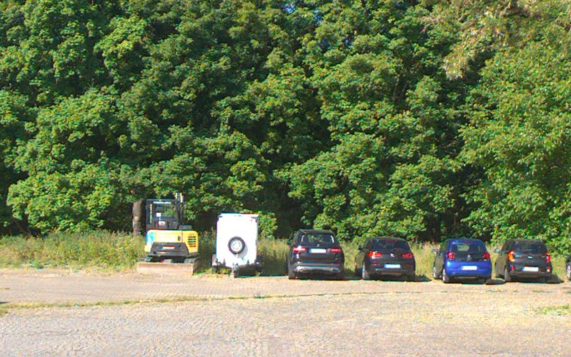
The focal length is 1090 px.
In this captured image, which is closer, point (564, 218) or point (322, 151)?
point (564, 218)

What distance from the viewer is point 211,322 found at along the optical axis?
19611 millimetres

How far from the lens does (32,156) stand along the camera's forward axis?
160 ft

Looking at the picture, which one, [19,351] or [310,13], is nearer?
[19,351]

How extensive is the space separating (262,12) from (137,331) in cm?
3457

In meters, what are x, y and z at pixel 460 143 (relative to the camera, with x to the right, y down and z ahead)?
(9.23, -1.72, 57.71)

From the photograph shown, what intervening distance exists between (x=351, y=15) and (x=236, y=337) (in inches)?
1363

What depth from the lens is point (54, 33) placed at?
50.0 meters

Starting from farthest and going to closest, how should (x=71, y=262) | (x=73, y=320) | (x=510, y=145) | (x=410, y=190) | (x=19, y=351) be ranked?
(x=410, y=190) > (x=510, y=145) > (x=71, y=262) > (x=73, y=320) > (x=19, y=351)

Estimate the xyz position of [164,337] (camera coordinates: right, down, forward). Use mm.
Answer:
(-1898, 2388, 16979)

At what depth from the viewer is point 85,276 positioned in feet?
119

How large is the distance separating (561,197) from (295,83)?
13.7m

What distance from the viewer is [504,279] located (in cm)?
3892

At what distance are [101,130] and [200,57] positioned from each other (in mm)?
5969

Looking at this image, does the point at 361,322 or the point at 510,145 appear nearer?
the point at 361,322

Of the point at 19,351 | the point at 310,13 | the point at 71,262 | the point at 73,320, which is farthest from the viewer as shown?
the point at 310,13

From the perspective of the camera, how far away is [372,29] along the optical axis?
5090 cm

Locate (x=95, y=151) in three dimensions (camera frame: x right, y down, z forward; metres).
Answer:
(-9.43, -1.26, 54.02)

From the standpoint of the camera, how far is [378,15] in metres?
50.5

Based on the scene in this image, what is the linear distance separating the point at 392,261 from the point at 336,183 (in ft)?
69.0

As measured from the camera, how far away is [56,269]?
4024cm

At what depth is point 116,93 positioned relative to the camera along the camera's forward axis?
1949 inches

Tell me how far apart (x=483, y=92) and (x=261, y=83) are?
10.8m
